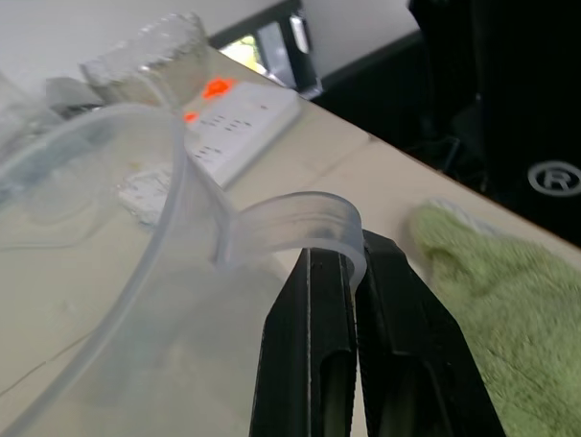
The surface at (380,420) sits 6.5 cm from the camera.
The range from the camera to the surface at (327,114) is 37.5 cm.
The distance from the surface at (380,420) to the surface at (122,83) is 46.6 cm.
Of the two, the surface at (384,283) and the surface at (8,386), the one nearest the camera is the surface at (384,283).
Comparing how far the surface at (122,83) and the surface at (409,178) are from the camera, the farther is the surface at (122,83).
